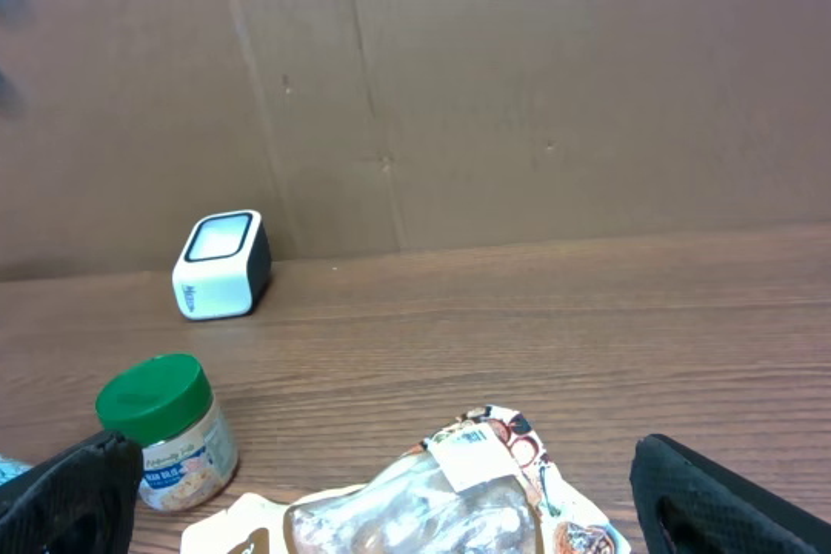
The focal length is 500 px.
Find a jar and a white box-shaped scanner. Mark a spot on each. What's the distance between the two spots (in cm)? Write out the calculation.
Jar: pixel (156, 402), depth ≈ 29.9 cm
White box-shaped scanner: pixel (220, 276), depth ≈ 54.8 cm
Offset in the image plane ≈ 8.9 cm
Depth offset = 54.8 − 29.9 = 24.9 cm
Total distance = √(offset in the image plane² + depth offset²) = √(8.9² + 24.9²) = 26.4 cm
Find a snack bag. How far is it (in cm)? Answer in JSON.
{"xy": [473, 494], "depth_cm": 26.2}
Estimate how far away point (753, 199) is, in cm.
53.9
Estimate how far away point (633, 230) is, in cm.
58.2
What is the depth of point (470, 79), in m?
0.548
